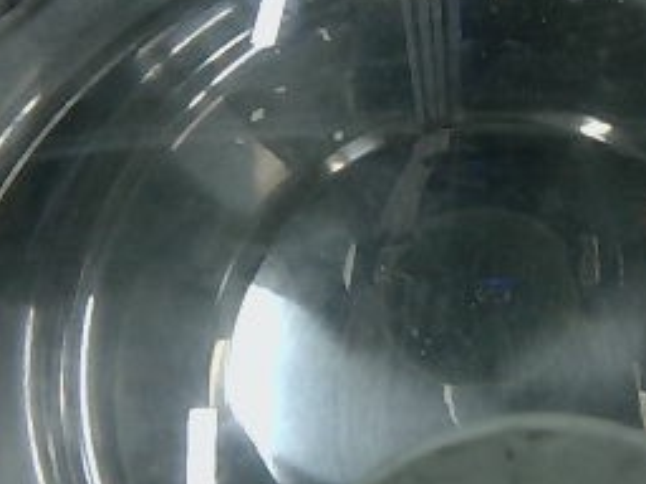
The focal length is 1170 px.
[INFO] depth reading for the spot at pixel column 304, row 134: 26.1 cm.
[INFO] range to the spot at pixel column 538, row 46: 25.2 cm.
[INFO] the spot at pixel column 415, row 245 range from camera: 27.7 cm.
